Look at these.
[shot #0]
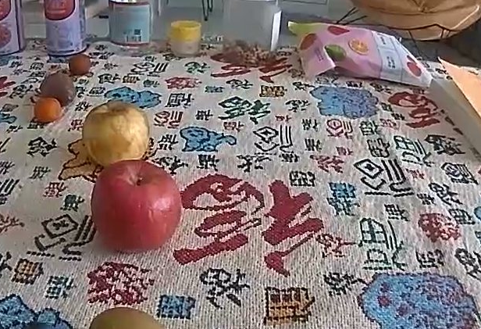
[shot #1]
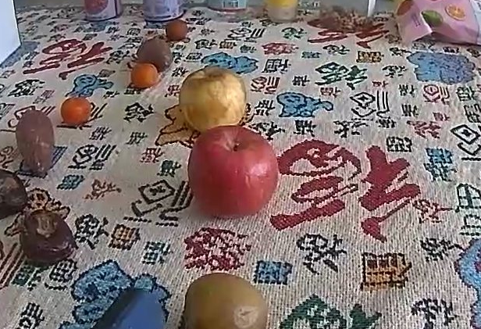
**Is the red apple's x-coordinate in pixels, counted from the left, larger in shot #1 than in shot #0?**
yes

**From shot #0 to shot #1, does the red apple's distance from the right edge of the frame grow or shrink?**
shrink

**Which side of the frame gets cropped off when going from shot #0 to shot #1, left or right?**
right

